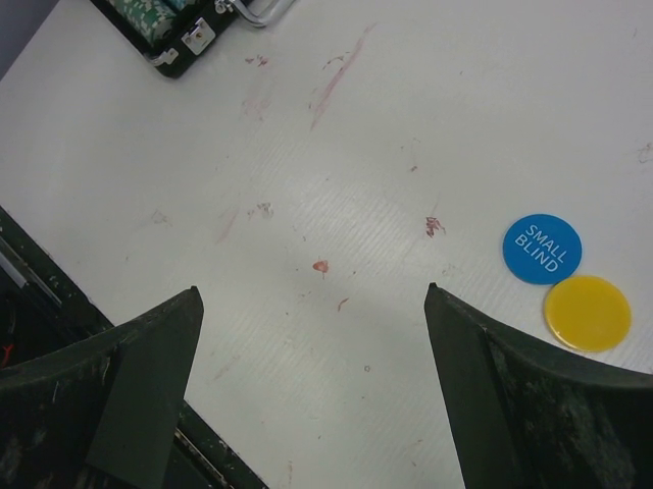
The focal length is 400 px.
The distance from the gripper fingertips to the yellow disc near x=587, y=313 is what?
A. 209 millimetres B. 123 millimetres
A
